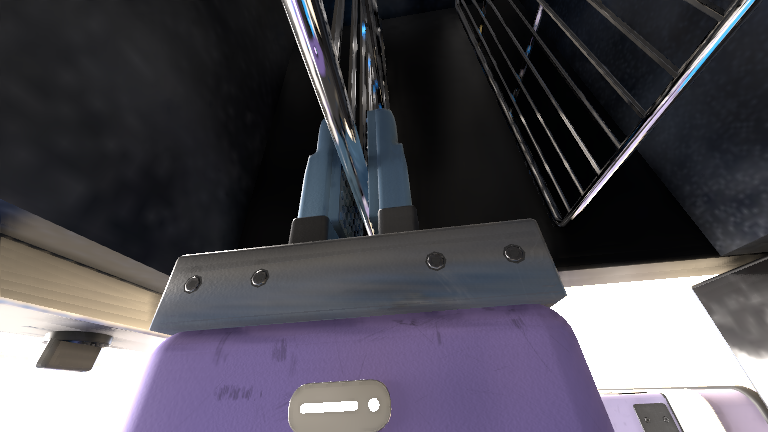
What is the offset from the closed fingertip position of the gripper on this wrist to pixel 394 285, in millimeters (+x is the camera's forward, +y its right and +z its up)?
(-65, 11, -48)

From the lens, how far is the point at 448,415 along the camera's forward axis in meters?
0.05

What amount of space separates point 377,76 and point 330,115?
19.6cm

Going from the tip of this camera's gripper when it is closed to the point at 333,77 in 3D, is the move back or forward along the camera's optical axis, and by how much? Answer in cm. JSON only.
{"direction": "back", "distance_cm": 6.2}

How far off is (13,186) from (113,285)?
0.10m

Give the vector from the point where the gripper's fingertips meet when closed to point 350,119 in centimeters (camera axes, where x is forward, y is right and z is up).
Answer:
(-5.0, 0.0, -0.5)

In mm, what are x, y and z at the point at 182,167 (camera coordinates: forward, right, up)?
(249, -184, 44)

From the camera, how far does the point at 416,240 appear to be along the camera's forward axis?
68 millimetres

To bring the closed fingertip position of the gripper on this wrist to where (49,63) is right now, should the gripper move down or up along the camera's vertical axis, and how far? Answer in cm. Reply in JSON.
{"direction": "up", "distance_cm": 5.7}

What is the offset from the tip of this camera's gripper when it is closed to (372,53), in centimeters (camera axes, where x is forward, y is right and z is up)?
(10.0, 0.0, 10.3)

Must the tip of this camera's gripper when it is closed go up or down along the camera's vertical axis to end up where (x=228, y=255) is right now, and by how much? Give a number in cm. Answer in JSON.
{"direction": "down", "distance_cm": 4.3}

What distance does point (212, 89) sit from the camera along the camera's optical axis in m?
0.30

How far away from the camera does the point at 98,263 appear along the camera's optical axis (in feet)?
0.65

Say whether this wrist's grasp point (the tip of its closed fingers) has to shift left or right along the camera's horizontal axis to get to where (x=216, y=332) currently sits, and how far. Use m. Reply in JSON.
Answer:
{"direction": "left", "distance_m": 0.030}

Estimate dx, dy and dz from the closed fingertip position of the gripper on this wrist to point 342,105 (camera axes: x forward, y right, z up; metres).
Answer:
(-0.056, -0.002, -0.003)

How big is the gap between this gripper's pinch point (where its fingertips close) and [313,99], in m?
0.39

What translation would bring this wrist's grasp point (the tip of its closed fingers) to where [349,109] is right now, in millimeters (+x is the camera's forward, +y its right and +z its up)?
(-52, 0, -3)

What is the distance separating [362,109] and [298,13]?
0.10m

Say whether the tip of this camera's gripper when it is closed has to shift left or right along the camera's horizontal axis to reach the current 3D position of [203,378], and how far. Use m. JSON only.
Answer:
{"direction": "left", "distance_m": 0.028}

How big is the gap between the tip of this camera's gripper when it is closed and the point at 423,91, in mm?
352
